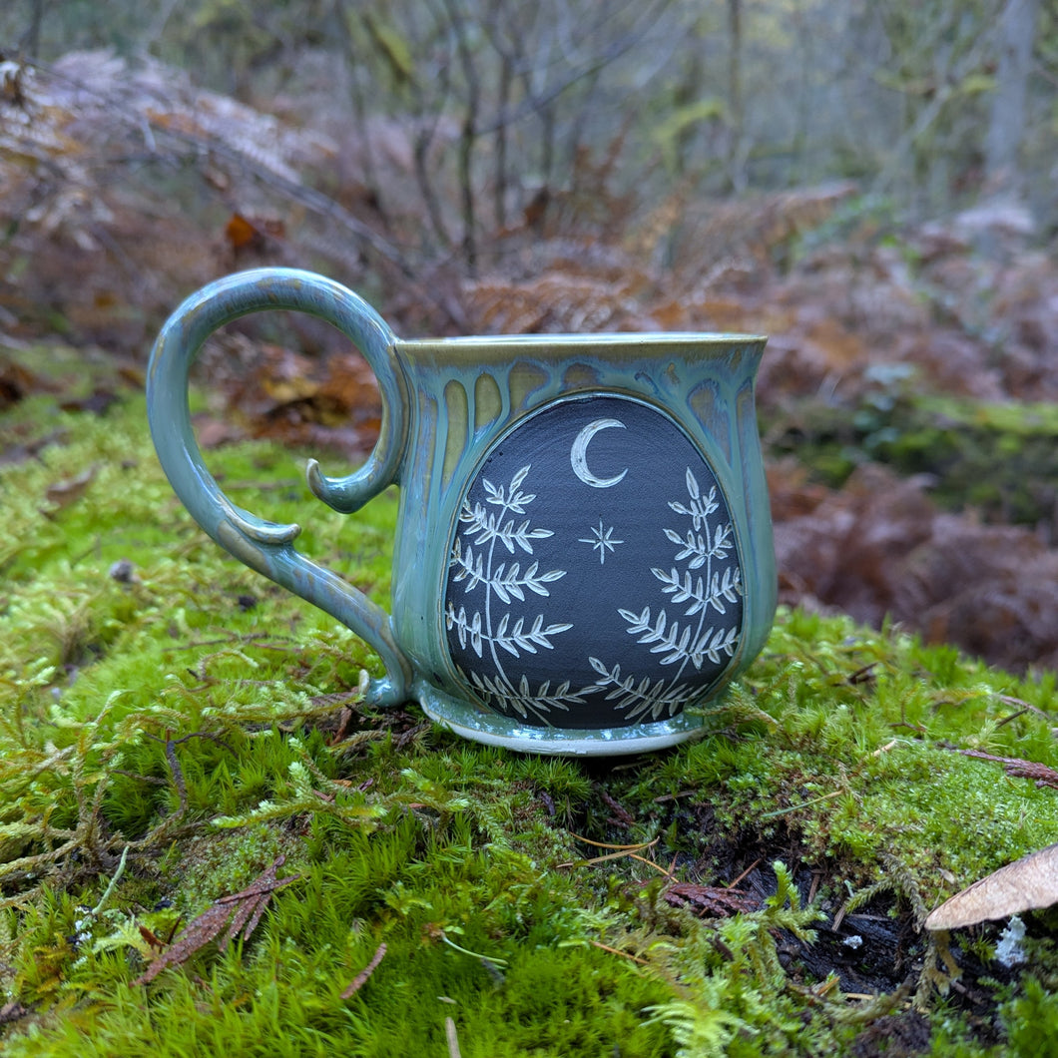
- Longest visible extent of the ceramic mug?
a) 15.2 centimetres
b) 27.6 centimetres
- a)
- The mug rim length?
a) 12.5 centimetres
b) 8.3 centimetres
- b)
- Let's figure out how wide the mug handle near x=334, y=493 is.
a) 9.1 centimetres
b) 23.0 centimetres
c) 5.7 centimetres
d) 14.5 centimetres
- c)
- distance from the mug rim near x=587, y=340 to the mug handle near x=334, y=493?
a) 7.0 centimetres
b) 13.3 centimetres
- a)
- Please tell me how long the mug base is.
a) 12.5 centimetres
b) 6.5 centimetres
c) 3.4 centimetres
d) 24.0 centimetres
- b)
